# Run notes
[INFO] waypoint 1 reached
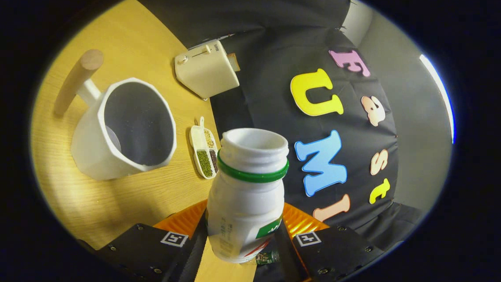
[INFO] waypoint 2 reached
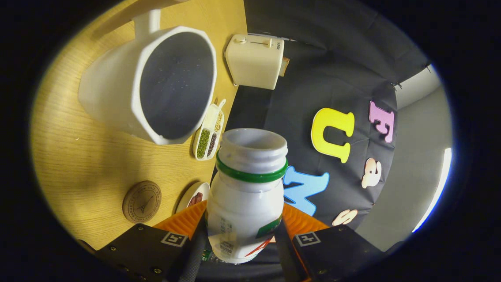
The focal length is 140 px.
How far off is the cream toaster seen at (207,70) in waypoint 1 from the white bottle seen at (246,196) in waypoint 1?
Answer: about 46.9 cm
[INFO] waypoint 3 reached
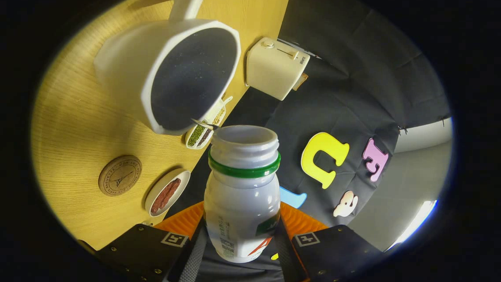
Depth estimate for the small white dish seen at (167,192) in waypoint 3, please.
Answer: about 33.5 cm
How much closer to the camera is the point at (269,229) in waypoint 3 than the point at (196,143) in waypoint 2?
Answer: 25.1 cm
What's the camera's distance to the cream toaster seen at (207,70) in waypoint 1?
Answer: about 40.8 cm
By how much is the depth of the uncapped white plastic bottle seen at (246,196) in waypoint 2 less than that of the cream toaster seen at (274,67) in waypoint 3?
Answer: 32.5 cm
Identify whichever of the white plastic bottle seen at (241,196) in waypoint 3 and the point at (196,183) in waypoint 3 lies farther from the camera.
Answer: the point at (196,183) in waypoint 3
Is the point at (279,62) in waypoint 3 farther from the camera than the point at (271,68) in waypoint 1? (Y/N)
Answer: N
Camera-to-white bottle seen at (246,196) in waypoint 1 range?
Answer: about 8.0 cm
